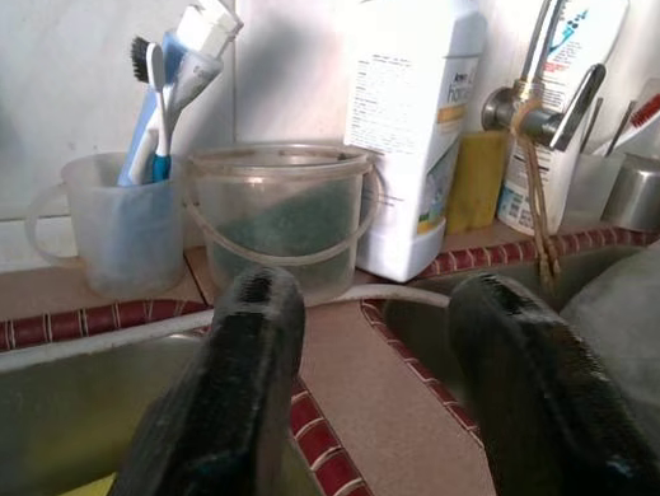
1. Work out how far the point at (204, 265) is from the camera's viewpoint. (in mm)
approx. 353 mm
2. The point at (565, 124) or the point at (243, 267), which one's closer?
the point at (243, 267)
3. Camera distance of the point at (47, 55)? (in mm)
approx. 309 mm
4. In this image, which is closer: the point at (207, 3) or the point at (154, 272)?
the point at (207, 3)
